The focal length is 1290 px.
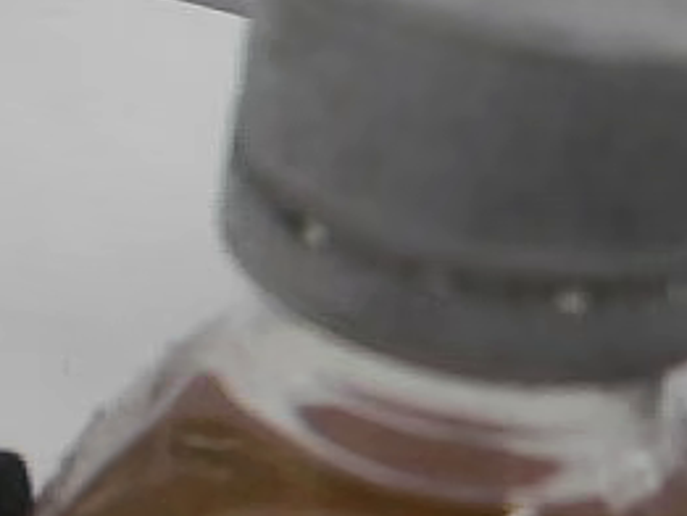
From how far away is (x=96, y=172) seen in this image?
1.637 ft

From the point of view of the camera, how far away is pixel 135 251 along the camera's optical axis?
448mm

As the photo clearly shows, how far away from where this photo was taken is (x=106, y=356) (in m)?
0.391

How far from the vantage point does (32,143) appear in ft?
1.689

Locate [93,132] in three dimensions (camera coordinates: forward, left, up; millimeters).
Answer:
(530, 103, 52)

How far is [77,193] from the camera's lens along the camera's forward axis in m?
0.482

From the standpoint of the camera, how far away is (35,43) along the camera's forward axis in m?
0.609

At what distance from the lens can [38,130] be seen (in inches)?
20.68

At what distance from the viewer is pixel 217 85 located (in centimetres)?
59.1

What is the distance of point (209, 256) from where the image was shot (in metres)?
0.454
